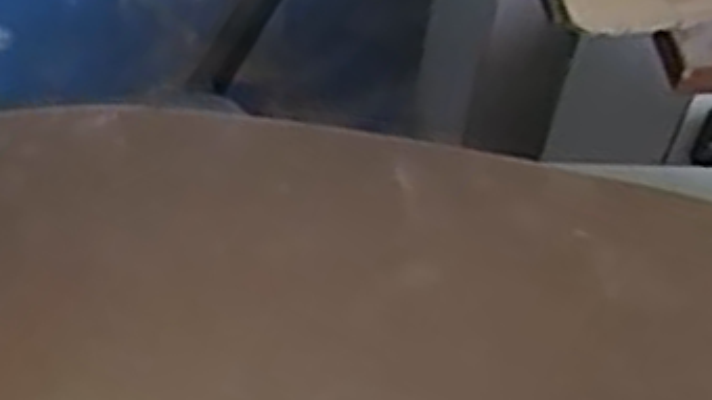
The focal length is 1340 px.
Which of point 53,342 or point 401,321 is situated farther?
point 401,321

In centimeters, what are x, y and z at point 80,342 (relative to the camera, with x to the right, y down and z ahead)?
(-8.5, 4.4, 41.2)

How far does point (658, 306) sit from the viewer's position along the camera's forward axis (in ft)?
1.695

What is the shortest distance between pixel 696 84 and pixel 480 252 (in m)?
0.220

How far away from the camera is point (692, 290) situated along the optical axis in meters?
0.532

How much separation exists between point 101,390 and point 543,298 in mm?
174

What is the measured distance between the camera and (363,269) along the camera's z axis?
472 millimetres

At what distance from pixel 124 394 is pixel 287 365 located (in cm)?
5.6

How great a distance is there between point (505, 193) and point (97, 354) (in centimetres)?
18.8

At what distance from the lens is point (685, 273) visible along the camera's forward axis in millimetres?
535

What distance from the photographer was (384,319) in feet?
1.513

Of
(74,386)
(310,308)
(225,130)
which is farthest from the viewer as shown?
(225,130)

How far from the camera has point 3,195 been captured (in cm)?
45.3

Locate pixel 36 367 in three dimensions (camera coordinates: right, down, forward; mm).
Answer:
(-96, 50, 400)

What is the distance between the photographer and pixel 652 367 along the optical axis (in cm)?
49.6

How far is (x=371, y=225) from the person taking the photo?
1.614 feet

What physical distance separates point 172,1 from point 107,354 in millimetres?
912

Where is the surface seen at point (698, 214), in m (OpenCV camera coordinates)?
(0.141, 0.006, 0.562)

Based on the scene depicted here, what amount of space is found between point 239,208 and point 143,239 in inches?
1.64

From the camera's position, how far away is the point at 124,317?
42.5cm

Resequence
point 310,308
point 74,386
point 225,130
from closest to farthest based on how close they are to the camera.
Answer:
point 74,386
point 310,308
point 225,130

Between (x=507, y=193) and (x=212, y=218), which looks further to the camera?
(x=507, y=193)
